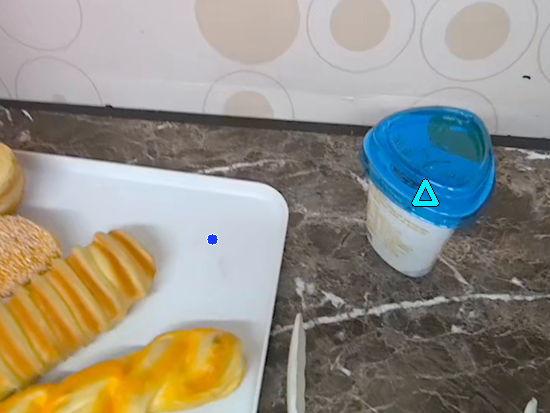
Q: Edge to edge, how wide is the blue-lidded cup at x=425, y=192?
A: 90 mm
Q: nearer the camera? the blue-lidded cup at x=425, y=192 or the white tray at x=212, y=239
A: the blue-lidded cup
